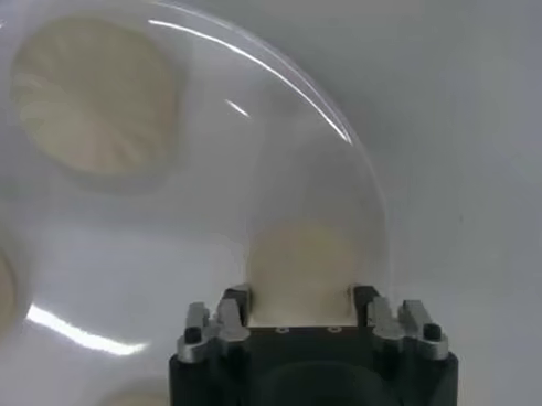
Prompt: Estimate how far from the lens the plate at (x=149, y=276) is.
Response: 22.5 centimetres.

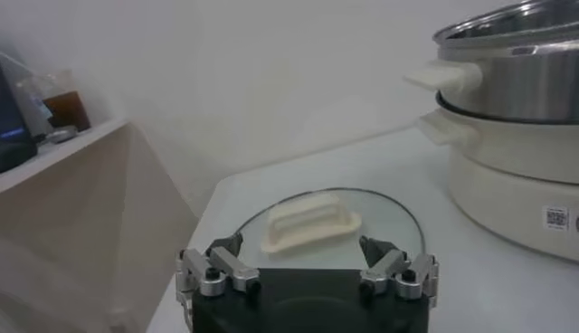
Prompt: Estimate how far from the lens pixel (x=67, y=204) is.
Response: 78.4 centimetres.

